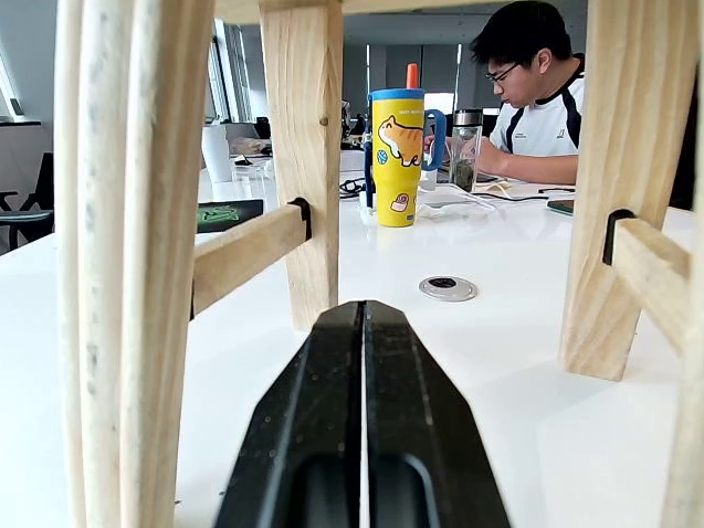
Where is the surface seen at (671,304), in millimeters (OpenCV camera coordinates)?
(103, 13, 105)

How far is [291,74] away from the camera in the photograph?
20.0 centimetres

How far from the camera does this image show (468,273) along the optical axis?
373mm

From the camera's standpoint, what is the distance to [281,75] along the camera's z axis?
20.3 cm

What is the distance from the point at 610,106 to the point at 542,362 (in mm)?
158

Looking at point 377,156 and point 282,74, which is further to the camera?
point 377,156

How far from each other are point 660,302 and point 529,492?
10.2 centimetres

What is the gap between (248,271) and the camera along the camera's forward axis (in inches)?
5.82

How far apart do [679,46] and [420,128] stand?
1.340 ft

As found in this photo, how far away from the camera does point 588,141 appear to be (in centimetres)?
17.0

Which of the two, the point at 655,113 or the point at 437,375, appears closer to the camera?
the point at 437,375

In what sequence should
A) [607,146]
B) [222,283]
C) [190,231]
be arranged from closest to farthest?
[190,231] → [222,283] → [607,146]

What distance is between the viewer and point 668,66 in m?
0.148

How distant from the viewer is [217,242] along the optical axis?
5.41 inches

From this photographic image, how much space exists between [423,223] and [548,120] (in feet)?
2.269

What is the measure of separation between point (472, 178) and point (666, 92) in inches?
27.01

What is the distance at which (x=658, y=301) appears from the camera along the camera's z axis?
0.371 ft

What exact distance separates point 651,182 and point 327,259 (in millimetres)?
180

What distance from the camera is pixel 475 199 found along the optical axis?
728mm

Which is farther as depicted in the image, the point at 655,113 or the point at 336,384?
the point at 655,113

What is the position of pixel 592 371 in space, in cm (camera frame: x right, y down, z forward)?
(15.7, 7.0, 21.0)

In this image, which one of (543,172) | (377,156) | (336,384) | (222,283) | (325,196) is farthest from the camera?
(543,172)

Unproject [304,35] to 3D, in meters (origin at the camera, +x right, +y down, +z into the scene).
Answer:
(-0.026, -0.123, 0.192)
